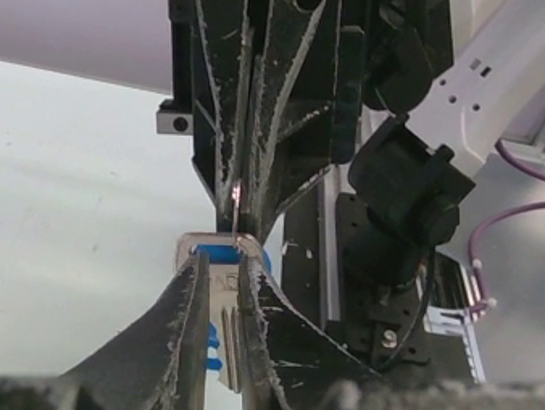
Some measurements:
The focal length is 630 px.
Q: distance between the spot at (113, 20) and the spot at (173, 220) in cm? Reply in plain English.
Answer: The distance separating the spot at (113, 20) and the spot at (173, 220) is roughly 32.0 cm.
Could you check which is nearer to the camera, the spot at (431, 41) or the spot at (113, 20)? Reply in plain English.
Answer: In the depth comparison of the spot at (431, 41) and the spot at (113, 20), the closer one is the spot at (431, 41).
am i right that the spot at (186, 23) is further from camera than the spot at (445, 128)
Answer: No.
Please verify whether the lens is less than 30 cm from the spot at (445, 44).
Answer: No.
So how far away from us is the spot at (497, 225) in this picture in cm? Reply in plain English.
Answer: The photo places the spot at (497, 225) at a depth of 69.2 cm.
